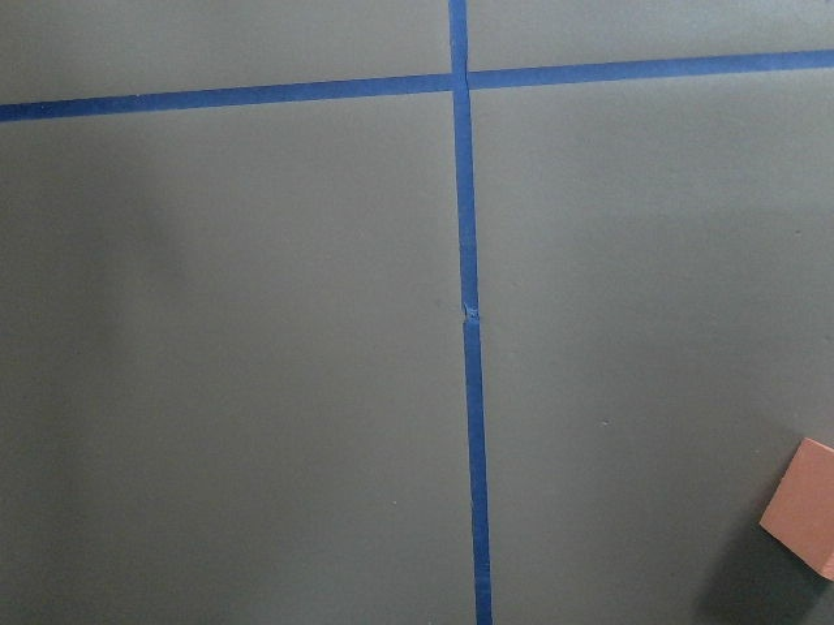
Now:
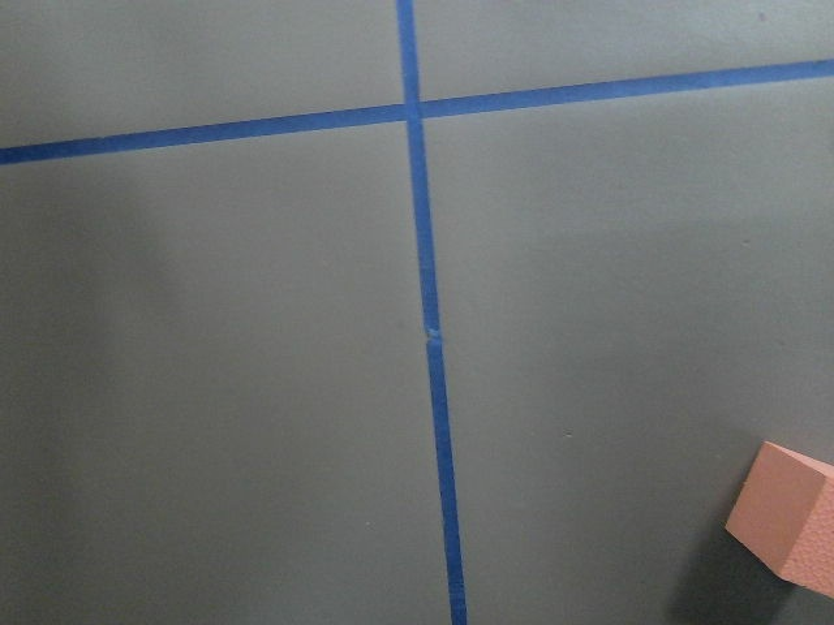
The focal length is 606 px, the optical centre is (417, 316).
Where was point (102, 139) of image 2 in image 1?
[137, 99]
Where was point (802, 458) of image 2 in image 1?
out of view
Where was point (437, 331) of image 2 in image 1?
[475, 310]
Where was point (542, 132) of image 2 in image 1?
[593, 108]
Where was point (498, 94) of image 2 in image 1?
[549, 67]
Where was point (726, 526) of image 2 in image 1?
[761, 522]
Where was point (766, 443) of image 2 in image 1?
[807, 439]
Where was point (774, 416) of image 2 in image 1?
[817, 411]
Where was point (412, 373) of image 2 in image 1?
[447, 352]
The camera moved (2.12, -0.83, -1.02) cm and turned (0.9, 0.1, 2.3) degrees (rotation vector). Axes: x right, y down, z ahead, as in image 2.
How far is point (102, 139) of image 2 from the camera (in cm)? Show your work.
Same point in image 1: (137, 99)
Lens distortion: small
Corrected for the turn = (137, 99) rotated by (-0.9, -0.1, -2.3) degrees = (129, 121)
Disparity in x = 129 - 102 = 27 px
Pixels from centre = 129 - 417 = -288 px
Depth = (focal length * move right - pixels from centre * move ahead) / disparity = (606 * 2.12 - (-288) * (-1.02)) / 27 = (1284.72 - 293.76) / 27 = 990.96 / 27 = 36.7 cm
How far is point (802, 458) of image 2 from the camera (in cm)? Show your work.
Same point in image 1: out of view, so can't triangulate
Depth: about 34.3 cm
